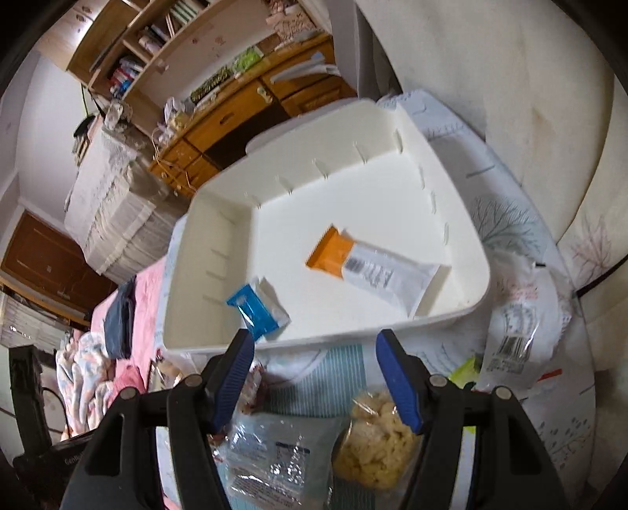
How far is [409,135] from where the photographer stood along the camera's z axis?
20.1 cm

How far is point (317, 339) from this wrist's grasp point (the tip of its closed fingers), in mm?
20

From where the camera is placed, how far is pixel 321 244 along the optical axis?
0.259 meters

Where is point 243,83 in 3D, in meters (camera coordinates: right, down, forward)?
(-0.300, -0.778, 0.745)

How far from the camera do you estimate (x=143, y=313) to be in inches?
29.69

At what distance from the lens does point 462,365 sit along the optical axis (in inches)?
6.24

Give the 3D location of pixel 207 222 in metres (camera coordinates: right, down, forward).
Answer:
(-0.166, -0.074, 0.339)

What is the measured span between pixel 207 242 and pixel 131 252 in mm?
1714

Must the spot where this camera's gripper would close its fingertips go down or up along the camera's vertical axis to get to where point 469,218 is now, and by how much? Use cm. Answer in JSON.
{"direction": "up", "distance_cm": 6.6}

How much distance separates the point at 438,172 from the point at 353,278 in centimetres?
12.4

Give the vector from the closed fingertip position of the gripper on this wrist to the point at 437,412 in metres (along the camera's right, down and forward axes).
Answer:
(0.036, 0.007, -0.072)

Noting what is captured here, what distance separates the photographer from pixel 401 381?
8.0 centimetres

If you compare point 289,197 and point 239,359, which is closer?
point 239,359

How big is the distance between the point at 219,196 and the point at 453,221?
323mm

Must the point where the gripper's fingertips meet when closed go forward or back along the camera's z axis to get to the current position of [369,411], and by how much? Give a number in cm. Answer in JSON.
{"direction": "forward", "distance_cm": 3.3}

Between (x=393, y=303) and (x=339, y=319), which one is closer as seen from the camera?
(x=393, y=303)

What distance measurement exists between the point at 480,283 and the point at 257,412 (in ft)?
0.761

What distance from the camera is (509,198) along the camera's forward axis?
18.0cm

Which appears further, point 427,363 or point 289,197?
point 289,197

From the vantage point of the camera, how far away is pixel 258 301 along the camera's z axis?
0.892ft

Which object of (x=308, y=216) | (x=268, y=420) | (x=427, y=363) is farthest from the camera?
(x=308, y=216)

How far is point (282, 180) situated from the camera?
321 mm

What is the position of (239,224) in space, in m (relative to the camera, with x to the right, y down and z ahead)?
(-0.126, -0.075, 0.378)

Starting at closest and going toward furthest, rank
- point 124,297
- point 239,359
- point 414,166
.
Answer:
point 239,359
point 414,166
point 124,297

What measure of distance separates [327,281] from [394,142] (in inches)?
7.54

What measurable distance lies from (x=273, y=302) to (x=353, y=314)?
0.320 ft

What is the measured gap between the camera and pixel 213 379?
0.076 meters
